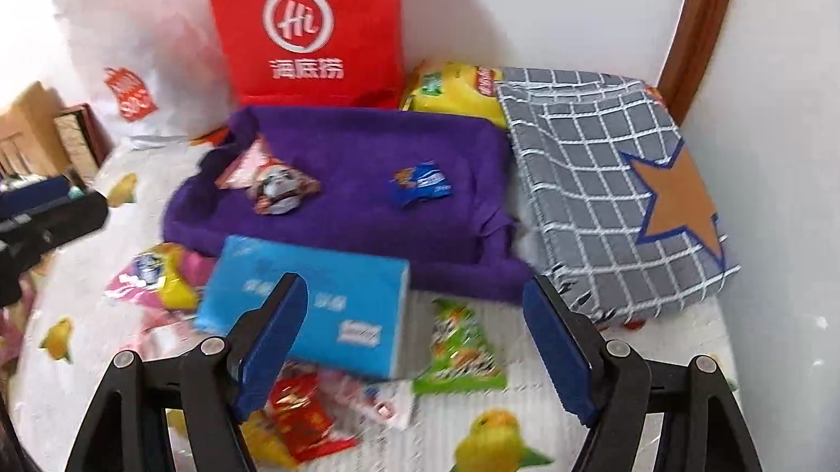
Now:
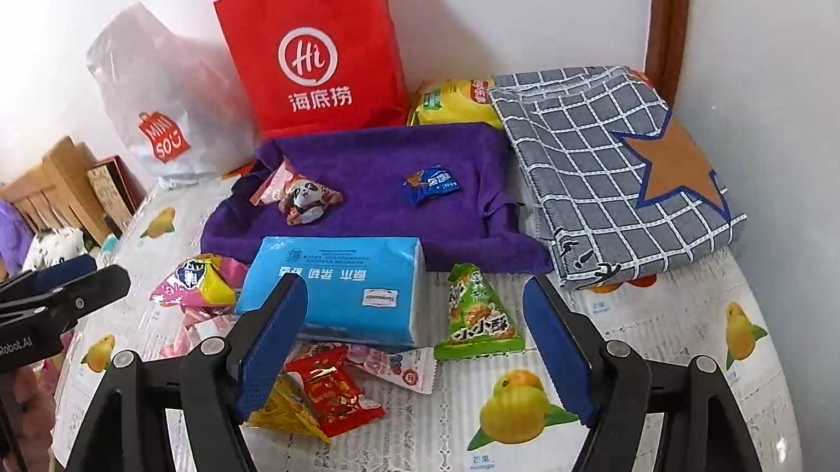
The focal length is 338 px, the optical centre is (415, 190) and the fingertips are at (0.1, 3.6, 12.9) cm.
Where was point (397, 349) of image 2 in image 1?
[373, 379]
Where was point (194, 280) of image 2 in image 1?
[153, 277]
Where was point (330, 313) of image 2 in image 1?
[303, 340]
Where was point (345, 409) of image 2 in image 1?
[315, 438]
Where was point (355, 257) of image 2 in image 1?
[333, 279]
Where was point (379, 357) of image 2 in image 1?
[353, 388]
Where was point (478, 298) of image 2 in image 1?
[468, 343]
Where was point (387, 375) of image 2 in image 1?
[360, 407]
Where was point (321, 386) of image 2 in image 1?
[291, 414]
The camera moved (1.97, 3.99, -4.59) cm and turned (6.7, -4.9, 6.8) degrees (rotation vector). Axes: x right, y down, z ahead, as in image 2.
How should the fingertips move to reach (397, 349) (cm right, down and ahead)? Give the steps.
In image 1: (373, 379)
Lens distortion: too large to triangulate
Depth by eye ≈ 25.4 cm
Right of the camera ≈ -1.5 cm
Down from the camera ≈ 13.0 cm
From the fingertips = (right, down, depth) - fingertips = (-1.5, 13.0, 25.4) - (0.1, 3.6, 12.9) = (-1.6, 9.4, 12.5) cm
Between the fingers? no
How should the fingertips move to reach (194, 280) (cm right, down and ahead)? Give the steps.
In image 1: (153, 277)
Lens distortion: too large to triangulate
Depth by eye ≈ 27.4 cm
Right of the camera ≈ -21.9 cm
Down from the camera ≈ 8.9 cm
From the fingertips = (right, down, depth) - fingertips = (-21.9, 8.9, 27.4) - (0.1, 3.6, 12.9) = (-22.0, 5.3, 14.5) cm
Between the fingers? no
